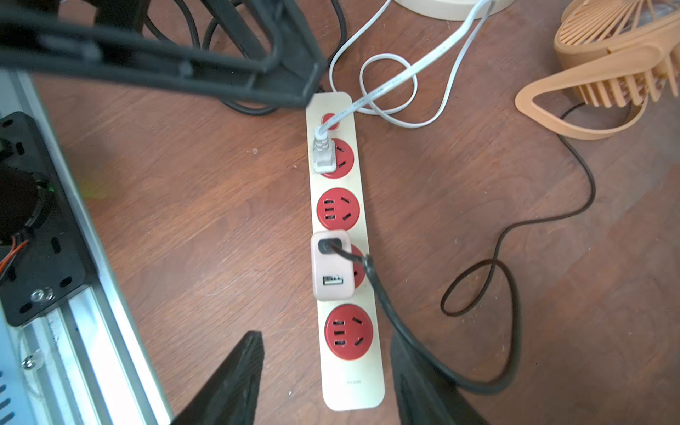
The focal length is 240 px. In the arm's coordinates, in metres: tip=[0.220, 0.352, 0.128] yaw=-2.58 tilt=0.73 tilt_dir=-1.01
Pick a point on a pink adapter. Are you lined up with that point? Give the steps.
Pink adapter: at (331, 271)
Where the gripper would land if it went straight down: (330, 313)
Error right in the picture ≈ 0.000 m
Error up in the picture ≈ 0.028 m
Picture right, in the arm's axes = (cos(yaw), sin(yaw)) = (cos(-2.58), sin(-2.58)) = (-0.846, -0.533)
Picture up, in the arm's axes = (-sin(yaw), cos(yaw)) = (0.533, -0.846)
Move = error right * picture right + error up * picture up = 0.000 * (-0.846, -0.533) + 0.028 * (0.533, -0.846) = (0.015, -0.024) m
New position = tip + move = (0.220, 0.352) + (0.015, -0.024) = (0.235, 0.328) m
Length of the move = sqrt(0.015^2 + (-0.024)^2) = 0.028 m
Lined up (within 0.02 m)? 0.028 >= 0.02, so no
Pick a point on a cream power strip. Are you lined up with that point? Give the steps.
Cream power strip: at (353, 390)
Where the gripper would land if it went straight down: (330, 313)
Error right in the picture ≈ 0.017 m
Error up in the picture ≈ -0.048 m
Picture right, in the arm's axes = (cos(yaw), sin(yaw)) = (cos(-2.58), sin(-2.58)) = (-0.846, -0.533)
Picture up, in the arm's axes = (-sin(yaw), cos(yaw)) = (0.533, -0.846)
Move = error right * picture right + error up * picture up = 0.017 * (-0.846, -0.533) + (-0.048) * (0.533, -0.846) = (-0.040, 0.032) m
New position = tip + move = (0.220, 0.352) + (-0.040, 0.032) = (0.180, 0.384) m
Length of the move = sqrt((-0.040)^2 + 0.032^2) = 0.051 m
Lined up (within 0.02 m)? 0.051 >= 0.02, so no
